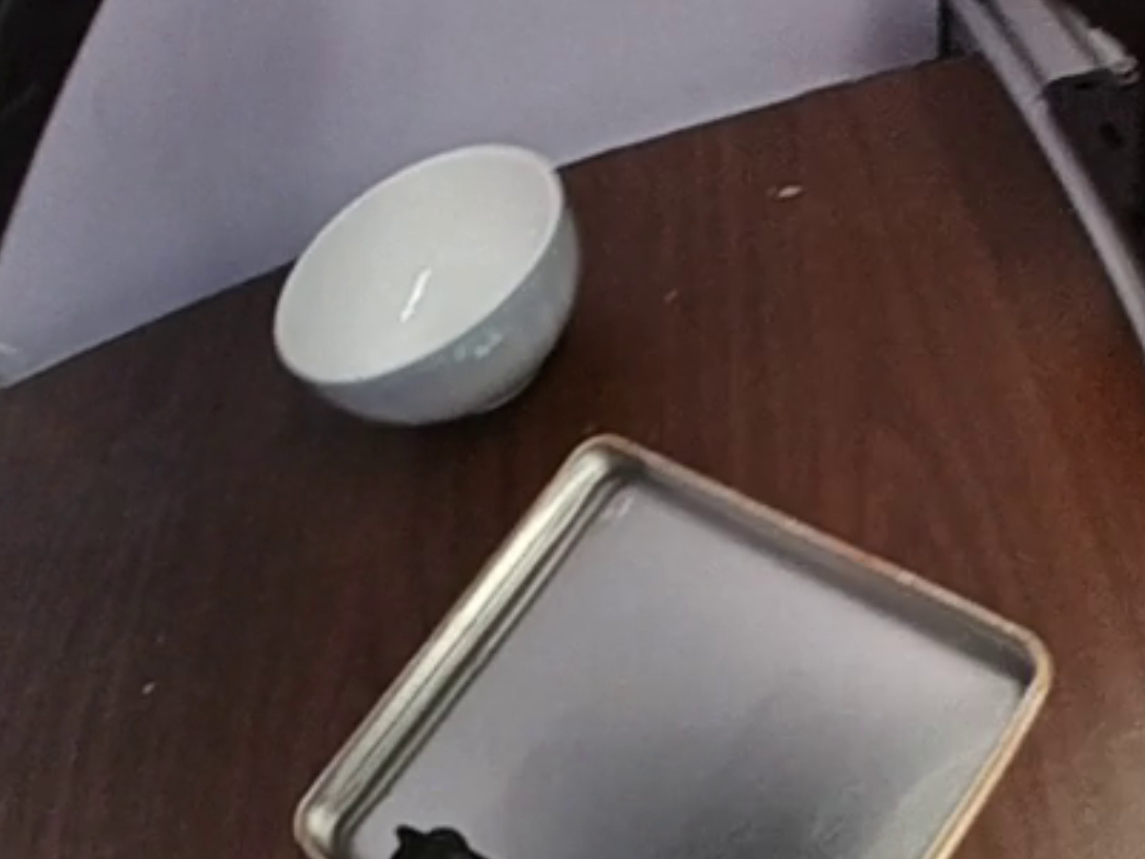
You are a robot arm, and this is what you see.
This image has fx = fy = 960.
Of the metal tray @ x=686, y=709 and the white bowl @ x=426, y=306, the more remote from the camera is the white bowl.
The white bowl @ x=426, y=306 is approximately 11.7 cm in width.
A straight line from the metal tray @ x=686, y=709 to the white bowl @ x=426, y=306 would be 19.7 cm long.
